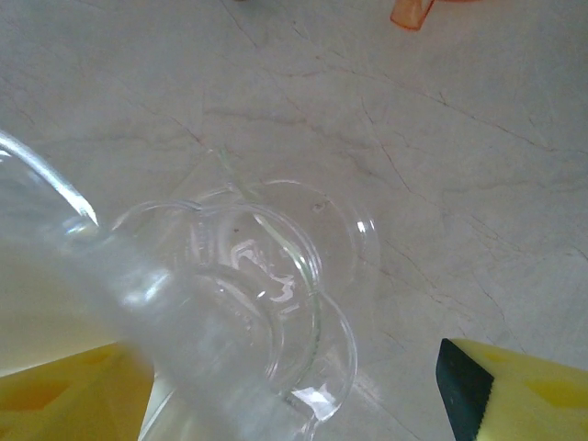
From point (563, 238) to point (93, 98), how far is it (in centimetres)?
30.0

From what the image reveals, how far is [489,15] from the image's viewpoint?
188 mm

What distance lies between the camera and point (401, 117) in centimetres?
20.3

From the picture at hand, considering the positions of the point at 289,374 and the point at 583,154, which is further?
the point at 289,374

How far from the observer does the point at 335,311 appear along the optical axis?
0.731 ft

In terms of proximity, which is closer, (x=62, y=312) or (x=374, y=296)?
(x=374, y=296)

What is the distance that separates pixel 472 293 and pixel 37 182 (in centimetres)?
30.2

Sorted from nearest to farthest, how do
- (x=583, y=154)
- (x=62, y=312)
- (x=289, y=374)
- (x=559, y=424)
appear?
1. (x=559, y=424)
2. (x=583, y=154)
3. (x=289, y=374)
4. (x=62, y=312)

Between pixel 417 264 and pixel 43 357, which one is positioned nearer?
pixel 417 264

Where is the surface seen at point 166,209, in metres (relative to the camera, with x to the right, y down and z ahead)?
(-0.082, -0.008, 0.240)

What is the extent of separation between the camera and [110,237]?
24.8cm

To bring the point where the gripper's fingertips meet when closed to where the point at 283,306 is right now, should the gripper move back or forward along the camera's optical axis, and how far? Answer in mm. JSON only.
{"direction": "forward", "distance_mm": 131}

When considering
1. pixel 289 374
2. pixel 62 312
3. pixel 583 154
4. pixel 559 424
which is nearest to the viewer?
pixel 559 424

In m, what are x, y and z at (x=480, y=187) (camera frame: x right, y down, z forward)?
(0.105, -0.019, 0.198)

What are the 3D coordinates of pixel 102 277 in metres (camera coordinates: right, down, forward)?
(-0.130, 0.039, 0.250)

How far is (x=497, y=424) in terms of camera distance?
6.8 cm

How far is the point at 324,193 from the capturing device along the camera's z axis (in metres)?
0.217

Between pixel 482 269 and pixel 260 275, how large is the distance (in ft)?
0.423

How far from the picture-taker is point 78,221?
0.253 meters

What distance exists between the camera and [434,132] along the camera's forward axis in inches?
7.86

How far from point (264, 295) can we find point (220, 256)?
0.036 meters

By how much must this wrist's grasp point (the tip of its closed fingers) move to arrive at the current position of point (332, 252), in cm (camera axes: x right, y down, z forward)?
(2.4, -1.7, 12.7)

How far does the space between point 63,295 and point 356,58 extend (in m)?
0.255

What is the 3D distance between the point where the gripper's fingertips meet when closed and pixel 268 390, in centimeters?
15.8

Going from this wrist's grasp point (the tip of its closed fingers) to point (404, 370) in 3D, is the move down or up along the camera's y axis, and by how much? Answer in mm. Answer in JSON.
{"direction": "down", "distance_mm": 55}

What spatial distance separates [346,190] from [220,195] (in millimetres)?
80

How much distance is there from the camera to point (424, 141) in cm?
20.1
